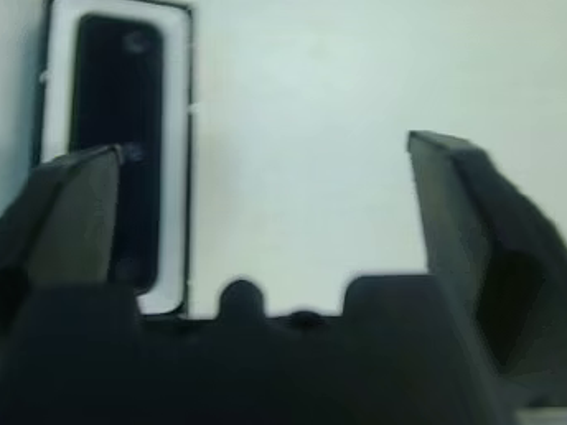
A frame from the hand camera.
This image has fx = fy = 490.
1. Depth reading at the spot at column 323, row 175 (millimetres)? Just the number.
198
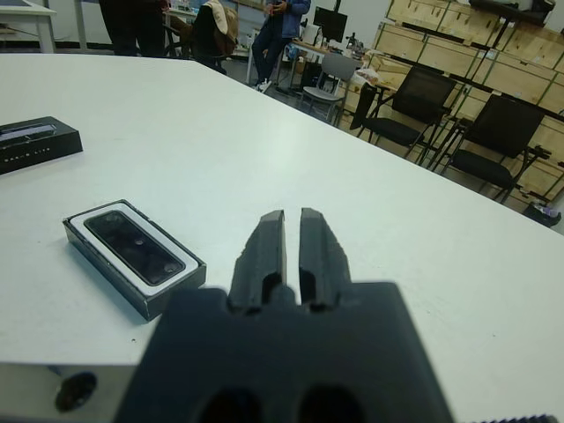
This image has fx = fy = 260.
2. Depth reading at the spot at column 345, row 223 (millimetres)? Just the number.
326
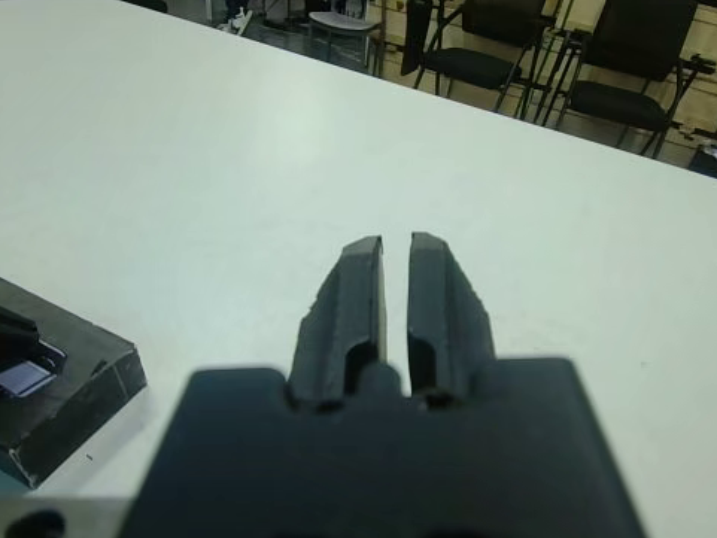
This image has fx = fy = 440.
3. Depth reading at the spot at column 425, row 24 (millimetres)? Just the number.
2279
